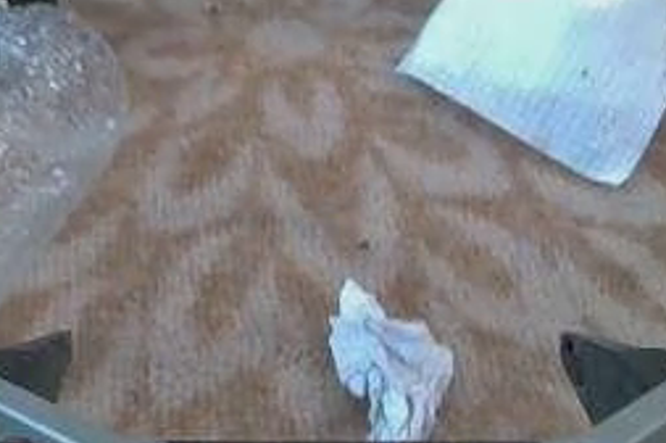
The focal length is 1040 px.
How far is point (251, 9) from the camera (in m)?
0.422
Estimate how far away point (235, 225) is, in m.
0.326
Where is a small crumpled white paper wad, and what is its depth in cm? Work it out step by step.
Location: (388, 359)
Edge pixels: (328, 338), (440, 407)
Span in the image = sqrt((440 - 328)^2 + (407 - 338)^2) = 132 px
Real span: about 3.5 cm
Depth = focal length * real span / span in the image = 1040 * 3.5 / 132 = 27.6 cm
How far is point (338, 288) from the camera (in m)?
0.307
